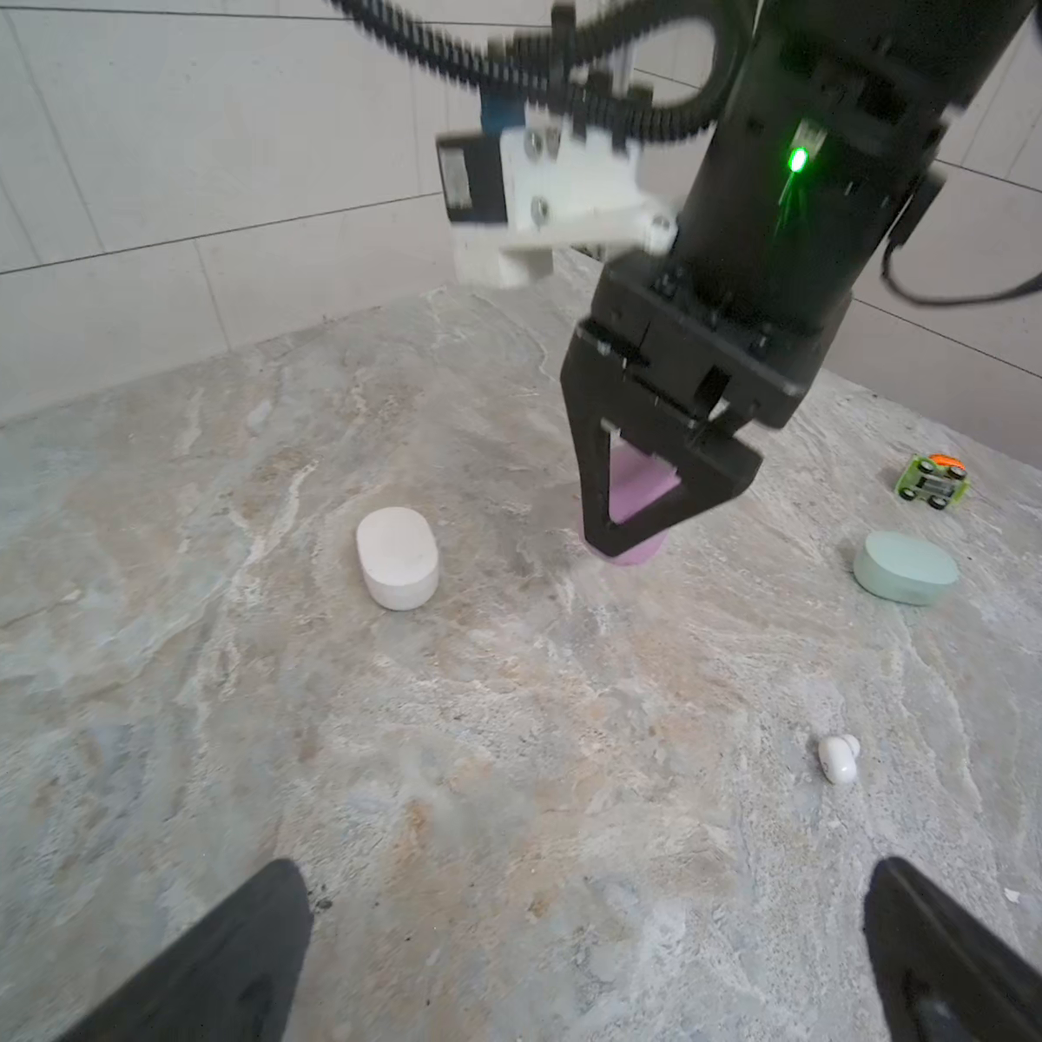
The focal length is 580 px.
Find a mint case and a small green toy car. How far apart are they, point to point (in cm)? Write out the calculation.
Mint case: at (906, 563), depth ~ 36.4 cm
Small green toy car: at (935, 481), depth ~ 44.6 cm
Gap in the image plane ~ 8.8 cm
Depth gap = 44.6 - 36.4 = 8.2 cm
Total distance = sqrt(gap in the image plane**2 + depth gap**2) = sqrt(8.8**2 + 8.2**2) = 12.0 cm
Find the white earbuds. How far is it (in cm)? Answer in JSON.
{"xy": [836, 757], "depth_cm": 27.6}
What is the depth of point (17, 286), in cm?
38.4
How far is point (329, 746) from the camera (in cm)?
25.3
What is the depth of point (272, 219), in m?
0.481
